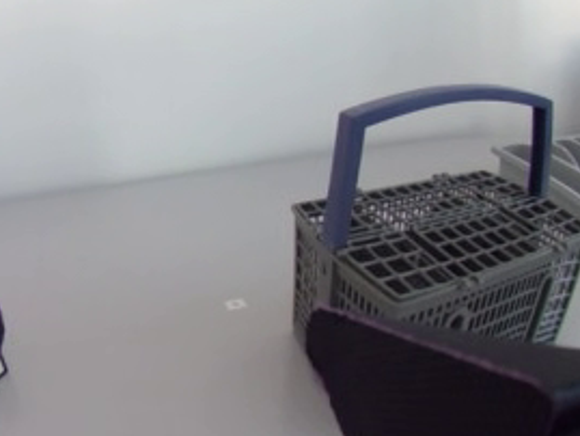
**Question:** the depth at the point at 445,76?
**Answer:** 96.6 cm

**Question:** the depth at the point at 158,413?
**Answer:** 33.3 cm

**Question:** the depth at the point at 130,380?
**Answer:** 36.1 cm

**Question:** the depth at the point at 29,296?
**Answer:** 45.7 cm

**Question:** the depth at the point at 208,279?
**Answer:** 50.6 cm

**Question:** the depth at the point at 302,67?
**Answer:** 82.6 cm

